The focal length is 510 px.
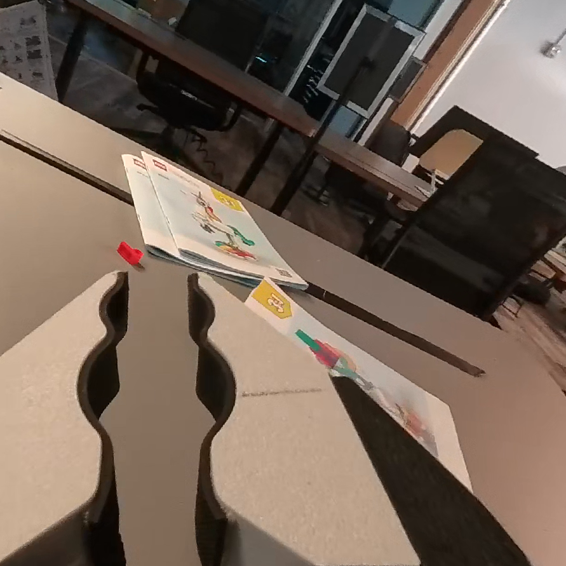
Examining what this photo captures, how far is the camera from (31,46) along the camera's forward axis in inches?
81.20

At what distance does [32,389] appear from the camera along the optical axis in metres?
0.083

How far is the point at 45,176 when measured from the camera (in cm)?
37.0

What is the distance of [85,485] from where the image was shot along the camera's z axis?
0.221 feet

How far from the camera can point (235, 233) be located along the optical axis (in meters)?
0.479

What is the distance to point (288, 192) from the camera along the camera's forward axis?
250.3 cm
